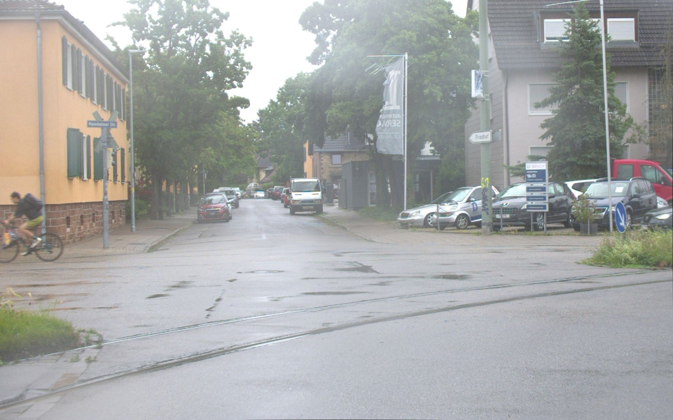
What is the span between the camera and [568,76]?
167 feet

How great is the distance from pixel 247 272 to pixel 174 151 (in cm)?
3853

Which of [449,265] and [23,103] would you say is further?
[23,103]

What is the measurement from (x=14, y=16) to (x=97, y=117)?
6.92 metres

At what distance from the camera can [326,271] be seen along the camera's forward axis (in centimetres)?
2172

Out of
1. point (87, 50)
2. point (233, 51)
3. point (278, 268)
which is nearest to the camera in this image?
point (278, 268)

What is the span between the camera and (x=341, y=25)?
5747cm

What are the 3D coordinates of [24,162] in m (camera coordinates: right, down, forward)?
(-8.87, -1.23, 34.32)

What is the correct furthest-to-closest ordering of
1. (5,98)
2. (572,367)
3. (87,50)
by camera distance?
(87,50) → (5,98) → (572,367)

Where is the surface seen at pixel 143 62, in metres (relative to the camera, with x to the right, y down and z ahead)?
(-9.33, -6.96, 58.68)

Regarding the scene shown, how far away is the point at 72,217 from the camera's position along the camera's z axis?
115 feet

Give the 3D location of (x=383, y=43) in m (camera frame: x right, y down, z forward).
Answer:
(2.16, -7.02, 52.18)

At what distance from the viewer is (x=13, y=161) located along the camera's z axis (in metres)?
34.3

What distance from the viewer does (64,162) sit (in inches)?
1355

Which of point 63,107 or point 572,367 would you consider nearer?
point 572,367

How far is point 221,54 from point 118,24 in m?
6.79

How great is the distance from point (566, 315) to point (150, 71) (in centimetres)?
4586

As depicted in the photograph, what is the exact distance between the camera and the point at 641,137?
181 feet

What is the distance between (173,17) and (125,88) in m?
12.3

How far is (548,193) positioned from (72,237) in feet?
46.8

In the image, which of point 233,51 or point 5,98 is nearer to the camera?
point 5,98

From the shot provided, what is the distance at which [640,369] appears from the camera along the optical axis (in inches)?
404

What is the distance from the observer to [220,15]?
57803mm
